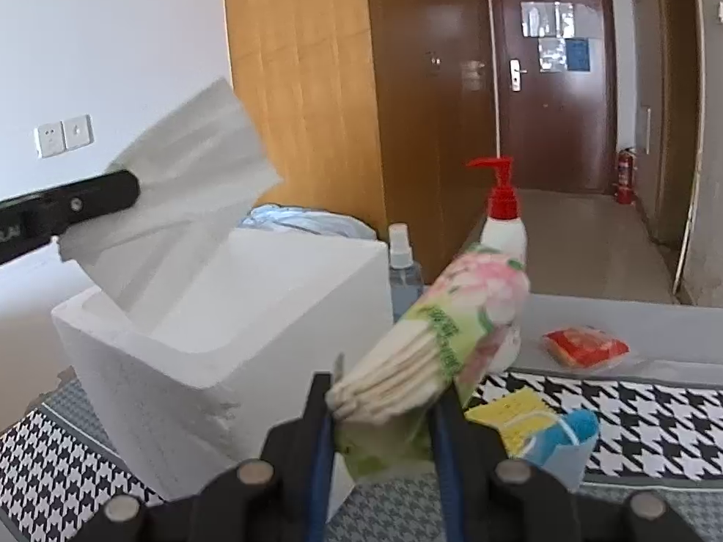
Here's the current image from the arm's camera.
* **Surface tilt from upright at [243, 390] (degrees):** 1°
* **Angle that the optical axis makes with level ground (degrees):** 23°
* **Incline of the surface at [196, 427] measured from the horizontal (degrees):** 88°
